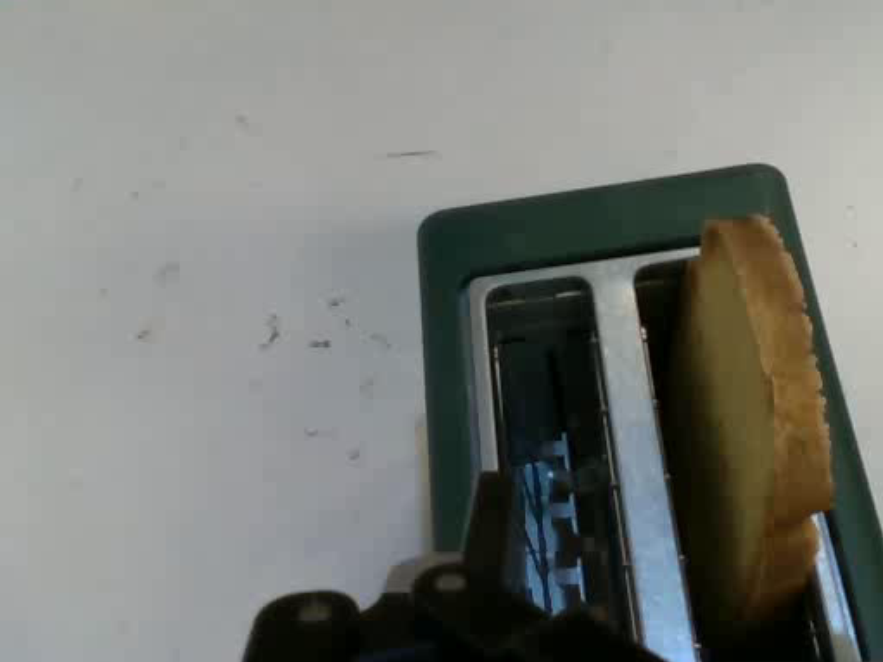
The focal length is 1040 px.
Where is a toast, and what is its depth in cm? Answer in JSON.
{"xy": [752, 401], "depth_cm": 26.6}
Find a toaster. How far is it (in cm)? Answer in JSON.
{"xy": [572, 230], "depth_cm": 34.0}
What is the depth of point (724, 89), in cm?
57.7
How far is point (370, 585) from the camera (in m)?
0.452
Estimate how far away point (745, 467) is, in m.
0.277
